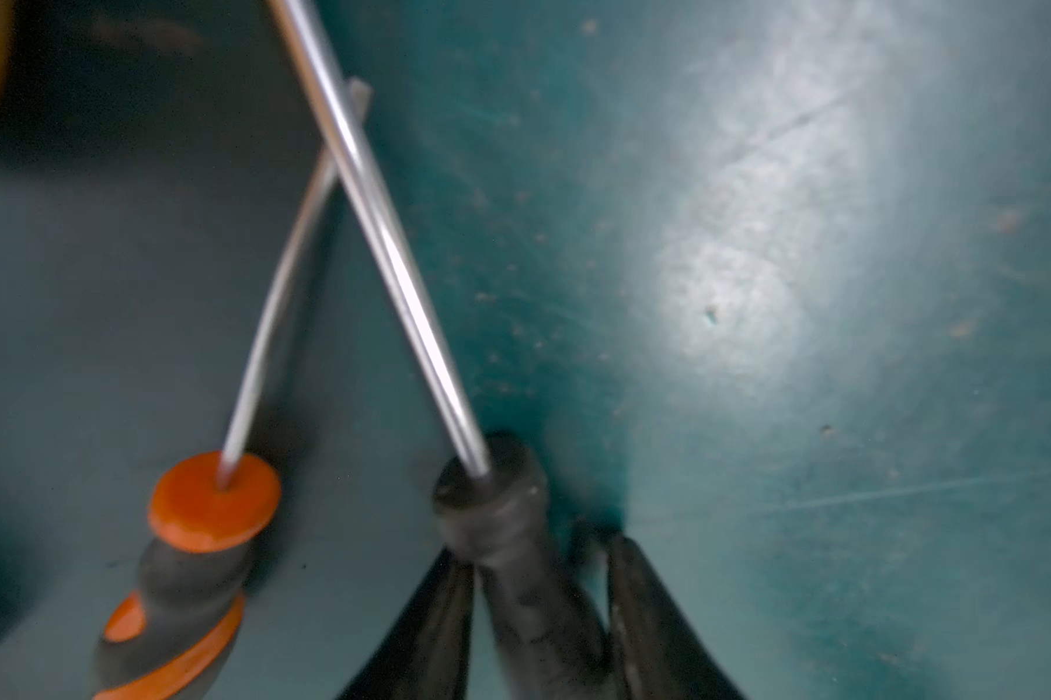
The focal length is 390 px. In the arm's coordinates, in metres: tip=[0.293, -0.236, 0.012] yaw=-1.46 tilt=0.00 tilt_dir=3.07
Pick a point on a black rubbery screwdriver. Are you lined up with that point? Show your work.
Black rubbery screwdriver: pixel (493, 485)
Going straight down, the gripper lands at: (545, 563)
Error right in the image ≈ -0.009 m
Error up in the image ≈ 0.035 m
Image right, in the arm's axes = (cos(yaw), sin(yaw)) = (cos(-1.46), sin(-1.46)) = (0.111, -0.994)
Image up, in the arm's axes = (-sin(yaw), cos(yaw)) = (0.994, 0.111)
Move = error right × image right + error up × image up = -0.009 × (0.111, -0.994) + 0.035 × (0.994, 0.111) = (0.034, 0.013) m
Goal = tip + move = (0.293, -0.236) + (0.034, 0.013) = (0.327, -0.223) m
Length of the move = √(0.034² + 0.013²) = 0.036 m
Lined up (within 0.02 m)? 0.036 ≥ 0.02, so no
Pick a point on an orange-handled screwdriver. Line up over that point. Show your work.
Orange-handled screwdriver: pixel (188, 570)
Going straight down, the gripper lands at: (545, 563)
Error right in the image ≈ -0.068 m
Error up in the image ≈ 0.020 m
Image right, in the arm's axes = (cos(yaw), sin(yaw)) = (cos(-1.46), sin(-1.46)) = (0.111, -0.994)
Image up, in the arm's axes = (-sin(yaw), cos(yaw)) = (0.994, 0.111)
Move = error right × image right + error up × image up = -0.068 × (0.111, -0.994) + 0.020 × (0.994, 0.111) = (0.012, 0.070) m
Goal = tip + move = (0.293, -0.236) + (0.012, 0.070) = (0.305, -0.166) m
Length of the move = √(0.012² + 0.070²) = 0.071 m
Lined up to begin with (within 0.02 m)? 0.071 ≥ 0.02, so no
